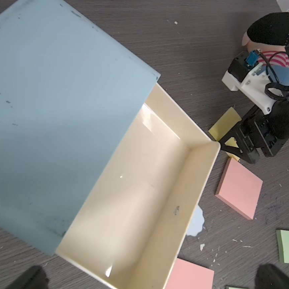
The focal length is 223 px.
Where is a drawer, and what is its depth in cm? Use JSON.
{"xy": [16, 98], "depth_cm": 15.8}
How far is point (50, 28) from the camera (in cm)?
18.4
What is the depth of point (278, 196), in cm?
44.1
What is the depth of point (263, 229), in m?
0.404
